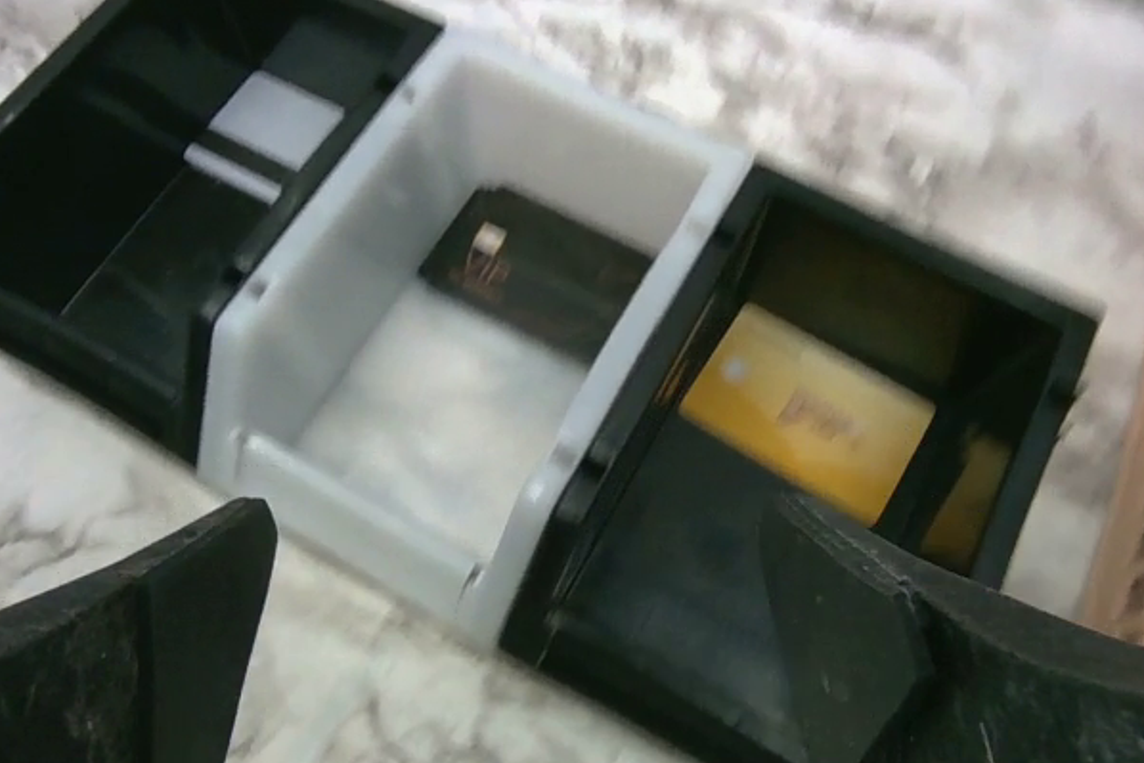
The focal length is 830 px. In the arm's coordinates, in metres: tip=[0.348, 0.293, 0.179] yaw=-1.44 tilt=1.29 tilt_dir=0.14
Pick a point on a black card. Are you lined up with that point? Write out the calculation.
Black card: at (523, 262)
Where the gripper would land if lowered vertically: (538, 619)
Gap right in the picture ≈ -0.007 m
Gap up in the picture ≈ 0.152 m
Picture right, in the arm's axes = (cos(yaw), sin(yaw)) = (cos(-1.44), sin(-1.44)) = (0.130, -0.991)
Picture up, in the arm's axes = (-sin(yaw), cos(yaw)) = (0.991, 0.130)
Move = gap right * picture right + gap up * picture up = -0.007 * (0.130, -0.991) + 0.152 * (0.991, 0.130) = (0.150, 0.027) m
Target = tip + move = (0.348, 0.293) + (0.150, 0.027) = (0.498, 0.320) m
Distance to move = sqrt(0.150^2 + 0.027^2) = 0.152 m
Lined up (within 0.02 m)? 0.152 >= 0.02, so no
